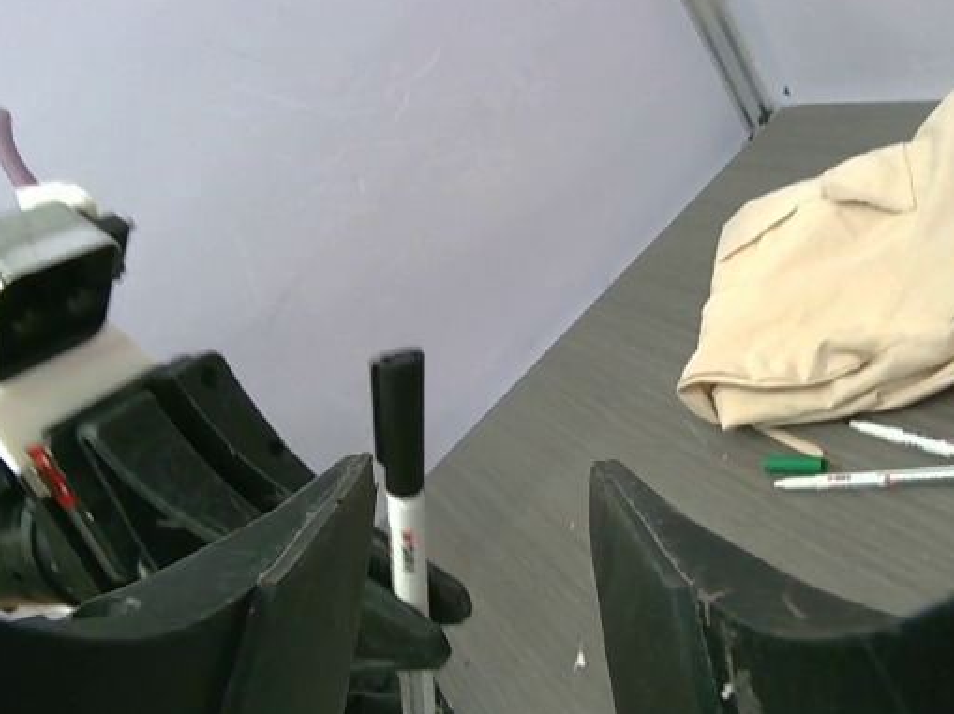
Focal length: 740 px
Query: If a bug swapped left and right in a detector, which object would it wrongly call the right one, the black cap at (398, 371) or the green stub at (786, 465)?
Result: the black cap
Query: Moving straight from the camera at a steady speed, which of the green stub or the black cap at (398, 371) would be reached sooner?
Result: the black cap
Query: If a background remover erased everything farther away than the nearer of the black cap at (398, 371) and the green stub, would the black cap at (398, 371) survive?
Result: yes
Query: If the green stub and the black cap at (398, 371) swapped places, which one would move leftward in the picture, the green stub or the black cap at (398, 371)?
Result: the green stub
